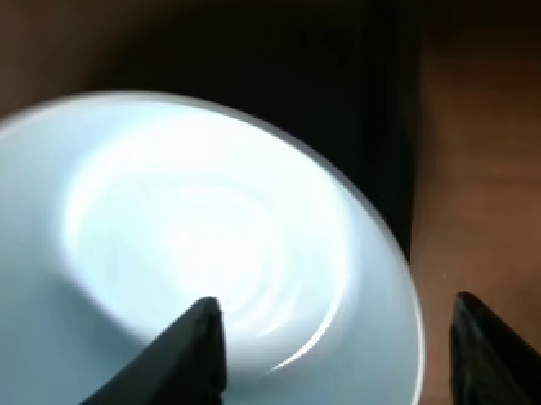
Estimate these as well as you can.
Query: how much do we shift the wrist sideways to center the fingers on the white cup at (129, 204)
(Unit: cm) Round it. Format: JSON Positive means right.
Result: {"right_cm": -6}
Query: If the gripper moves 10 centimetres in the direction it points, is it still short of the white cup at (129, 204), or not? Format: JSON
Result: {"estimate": false}
